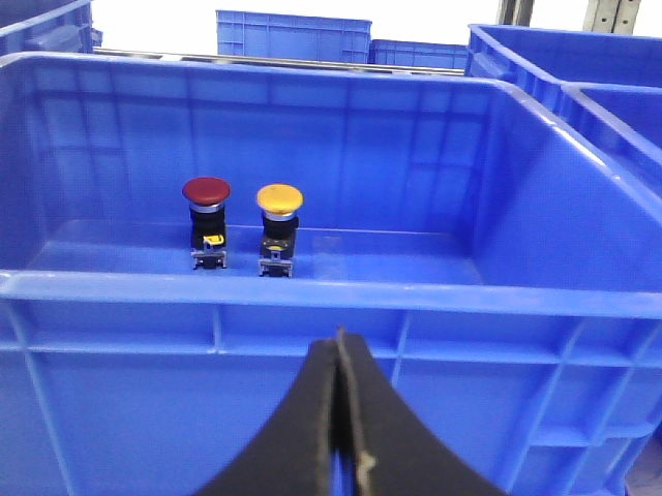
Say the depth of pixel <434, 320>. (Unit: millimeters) about 176 mm
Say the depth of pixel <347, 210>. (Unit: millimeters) about 487 mm
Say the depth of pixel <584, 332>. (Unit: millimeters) about 182 mm
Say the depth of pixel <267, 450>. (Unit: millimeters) about 72 mm
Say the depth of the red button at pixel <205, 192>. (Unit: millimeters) about 405 mm
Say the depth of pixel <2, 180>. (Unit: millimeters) about 377 mm
